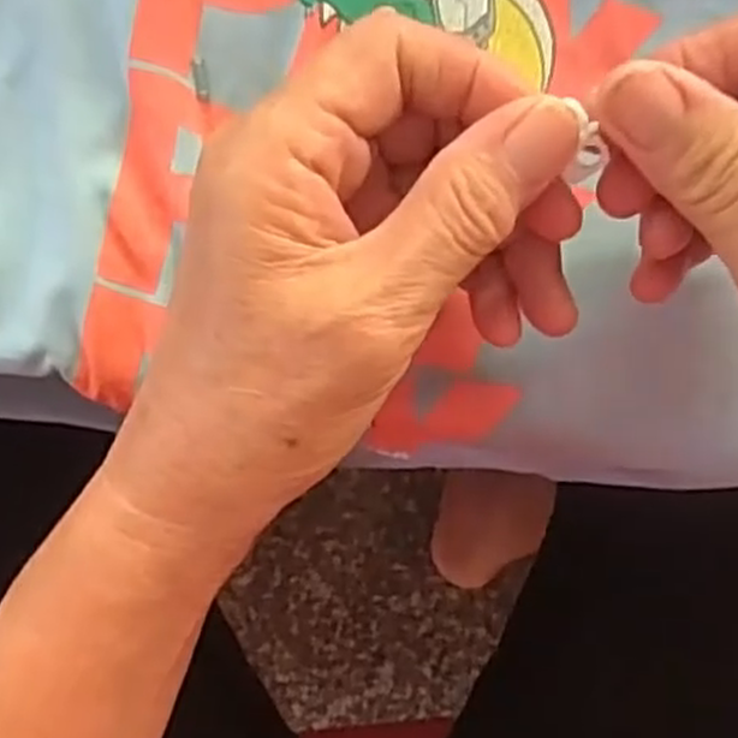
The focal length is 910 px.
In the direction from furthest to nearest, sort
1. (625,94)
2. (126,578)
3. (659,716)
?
(659,716)
(126,578)
(625,94)

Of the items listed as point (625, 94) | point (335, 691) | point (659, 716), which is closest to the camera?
point (625, 94)

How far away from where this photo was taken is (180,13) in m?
0.262

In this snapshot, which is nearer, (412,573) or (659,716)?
(659,716)

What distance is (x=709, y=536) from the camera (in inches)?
15.42

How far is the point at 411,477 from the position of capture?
31.21 inches

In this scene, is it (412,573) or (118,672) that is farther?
(412,573)

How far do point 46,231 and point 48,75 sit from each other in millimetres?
45

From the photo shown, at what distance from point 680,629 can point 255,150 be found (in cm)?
29.8

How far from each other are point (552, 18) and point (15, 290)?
0.176 metres

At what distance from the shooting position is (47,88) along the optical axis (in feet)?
0.838

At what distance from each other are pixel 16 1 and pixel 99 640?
177mm

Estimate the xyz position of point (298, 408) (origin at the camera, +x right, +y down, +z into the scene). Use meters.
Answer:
(-0.015, 0.008, 0.195)

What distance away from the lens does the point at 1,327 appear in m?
0.252

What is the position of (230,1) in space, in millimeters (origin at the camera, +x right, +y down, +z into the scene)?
(-41, -107, 265)

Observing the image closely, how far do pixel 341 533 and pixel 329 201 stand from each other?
0.616 m

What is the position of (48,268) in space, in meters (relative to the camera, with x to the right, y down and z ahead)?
(-0.088, -0.028, 0.251)

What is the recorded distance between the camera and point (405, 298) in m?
0.192

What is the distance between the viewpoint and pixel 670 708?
38.3 cm

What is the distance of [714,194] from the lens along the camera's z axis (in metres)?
0.192

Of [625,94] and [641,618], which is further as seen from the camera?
[641,618]

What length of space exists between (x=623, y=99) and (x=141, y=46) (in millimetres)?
140

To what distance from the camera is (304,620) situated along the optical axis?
2.553 feet
